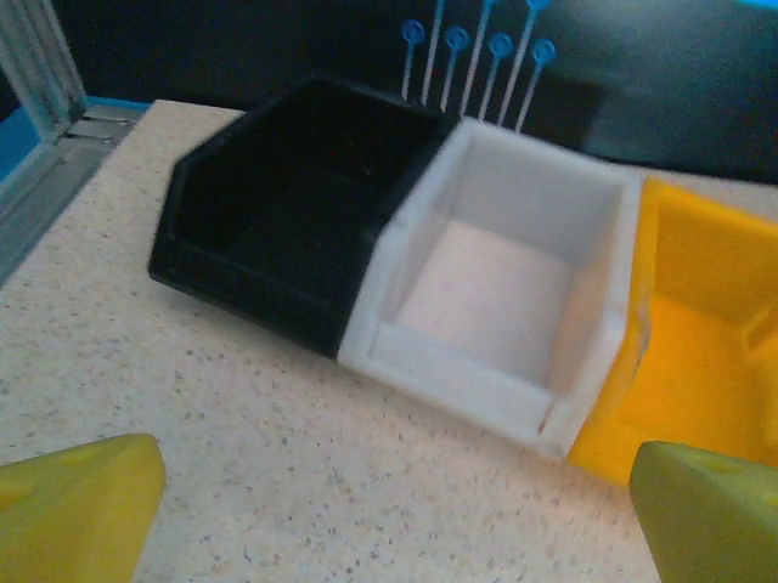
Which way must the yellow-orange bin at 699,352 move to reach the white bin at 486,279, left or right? Left
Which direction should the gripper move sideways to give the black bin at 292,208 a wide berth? Right
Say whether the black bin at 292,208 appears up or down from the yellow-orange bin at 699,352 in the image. Up
